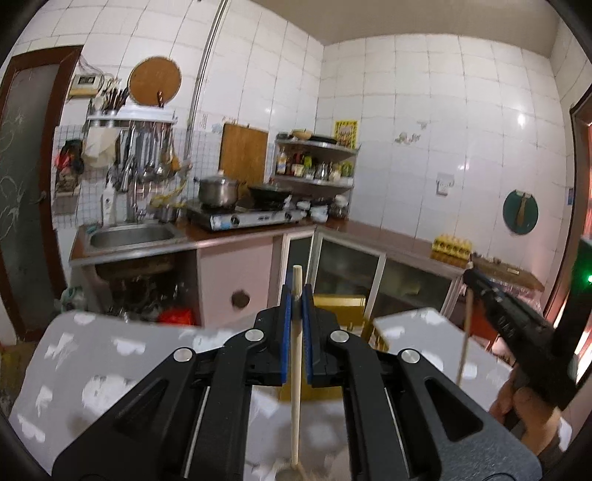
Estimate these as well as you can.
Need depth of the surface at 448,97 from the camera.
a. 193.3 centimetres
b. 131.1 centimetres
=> b
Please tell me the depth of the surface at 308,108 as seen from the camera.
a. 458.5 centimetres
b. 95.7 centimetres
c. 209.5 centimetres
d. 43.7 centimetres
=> c
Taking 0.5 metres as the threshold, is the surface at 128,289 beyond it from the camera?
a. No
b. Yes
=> b
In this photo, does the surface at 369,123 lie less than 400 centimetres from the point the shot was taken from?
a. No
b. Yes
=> b
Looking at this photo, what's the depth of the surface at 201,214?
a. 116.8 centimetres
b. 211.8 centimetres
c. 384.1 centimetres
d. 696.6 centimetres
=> a
